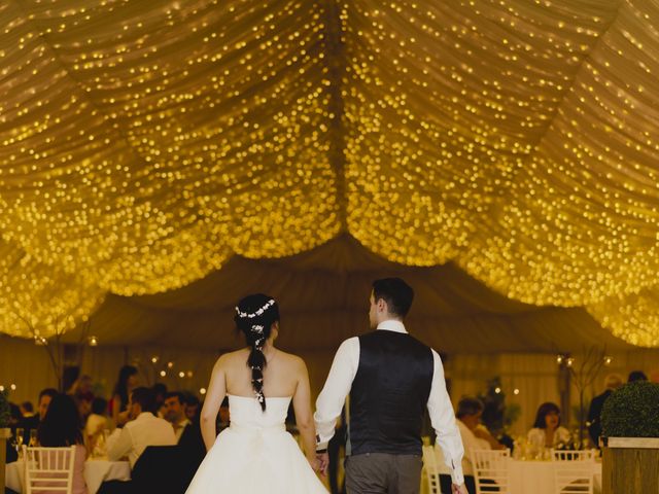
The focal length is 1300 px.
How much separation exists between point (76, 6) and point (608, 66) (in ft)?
10.7

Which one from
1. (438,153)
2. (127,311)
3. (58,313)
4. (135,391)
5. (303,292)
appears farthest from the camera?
(303,292)

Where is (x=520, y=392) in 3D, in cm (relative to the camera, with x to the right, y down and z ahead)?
(330, 252, 2244)

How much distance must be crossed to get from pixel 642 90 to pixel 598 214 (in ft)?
11.2

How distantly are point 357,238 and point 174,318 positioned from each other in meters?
4.10

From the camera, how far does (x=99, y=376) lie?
2091 cm

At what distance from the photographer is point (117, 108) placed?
33.0 ft

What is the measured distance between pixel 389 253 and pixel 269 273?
8.53 feet

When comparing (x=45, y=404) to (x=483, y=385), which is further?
(x=483, y=385)

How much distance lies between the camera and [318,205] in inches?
614

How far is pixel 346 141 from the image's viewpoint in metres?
13.3

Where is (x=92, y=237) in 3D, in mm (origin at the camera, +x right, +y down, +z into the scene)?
(-2405, -99, 13172)

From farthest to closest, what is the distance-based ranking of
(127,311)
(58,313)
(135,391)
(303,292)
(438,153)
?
(303,292)
(127,311)
(58,313)
(438,153)
(135,391)

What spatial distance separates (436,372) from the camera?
185 inches

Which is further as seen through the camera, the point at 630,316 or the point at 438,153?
the point at 630,316

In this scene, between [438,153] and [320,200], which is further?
[320,200]

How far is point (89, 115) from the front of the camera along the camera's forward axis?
32.8 ft

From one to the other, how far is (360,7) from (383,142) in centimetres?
327

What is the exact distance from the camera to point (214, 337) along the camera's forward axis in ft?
72.5

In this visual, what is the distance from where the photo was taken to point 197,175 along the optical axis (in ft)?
41.0

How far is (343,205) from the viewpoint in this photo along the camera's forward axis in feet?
53.8

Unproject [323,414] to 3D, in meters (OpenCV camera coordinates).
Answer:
(-0.02, 0.58, 4.49)

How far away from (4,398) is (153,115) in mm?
4020
